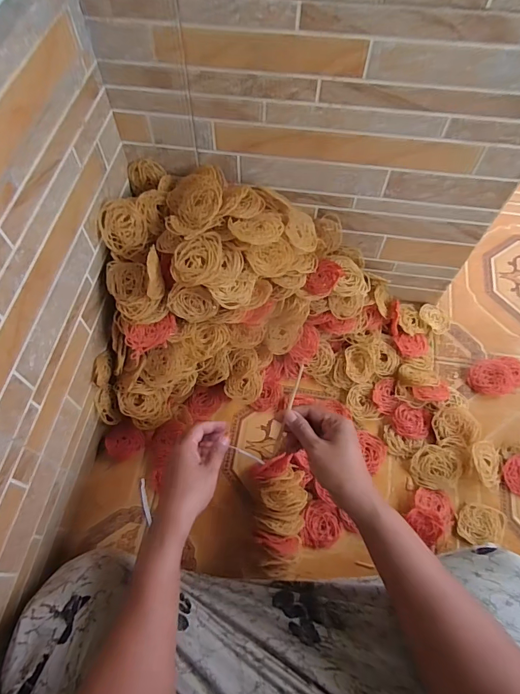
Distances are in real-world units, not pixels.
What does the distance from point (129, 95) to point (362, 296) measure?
1.324 ft

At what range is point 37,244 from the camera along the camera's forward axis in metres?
0.397

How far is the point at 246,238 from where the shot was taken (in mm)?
472

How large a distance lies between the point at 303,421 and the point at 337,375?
0.216m

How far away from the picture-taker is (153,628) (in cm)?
33.5

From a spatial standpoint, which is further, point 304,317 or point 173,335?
point 304,317

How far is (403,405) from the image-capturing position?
61.7cm

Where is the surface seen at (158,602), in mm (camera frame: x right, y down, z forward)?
(-96, 243, 349)

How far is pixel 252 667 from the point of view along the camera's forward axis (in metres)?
0.366

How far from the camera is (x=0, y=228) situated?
34.4 centimetres

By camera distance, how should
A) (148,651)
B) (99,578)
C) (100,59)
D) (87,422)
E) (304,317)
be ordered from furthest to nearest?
1. (304,317)
2. (87,422)
3. (100,59)
4. (99,578)
5. (148,651)

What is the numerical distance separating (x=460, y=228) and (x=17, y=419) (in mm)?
616

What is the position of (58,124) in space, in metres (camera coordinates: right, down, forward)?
(-0.199, -0.214, 0.413)

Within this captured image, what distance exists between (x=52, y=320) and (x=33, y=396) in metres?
0.084

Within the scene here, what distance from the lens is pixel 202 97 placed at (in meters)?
0.500

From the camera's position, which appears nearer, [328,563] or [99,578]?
[99,578]

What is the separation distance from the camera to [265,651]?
1.244ft

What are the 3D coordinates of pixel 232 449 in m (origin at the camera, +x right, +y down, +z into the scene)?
(-0.042, 0.160, 0.590)

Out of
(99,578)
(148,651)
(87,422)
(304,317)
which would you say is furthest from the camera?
(304,317)

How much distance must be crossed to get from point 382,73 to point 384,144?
7.6 centimetres

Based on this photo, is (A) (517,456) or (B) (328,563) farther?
(A) (517,456)

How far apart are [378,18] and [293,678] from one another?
63.2 cm

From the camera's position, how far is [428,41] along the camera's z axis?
0.423m
